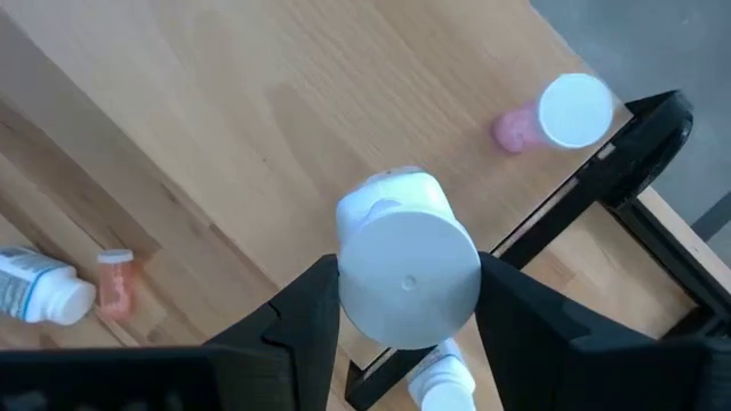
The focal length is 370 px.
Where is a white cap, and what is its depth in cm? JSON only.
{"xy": [407, 268], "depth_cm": 9.7}
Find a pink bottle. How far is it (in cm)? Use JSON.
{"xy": [557, 114], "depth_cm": 12.9}
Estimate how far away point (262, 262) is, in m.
0.198
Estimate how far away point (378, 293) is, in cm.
9.8
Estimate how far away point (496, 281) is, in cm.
8.7
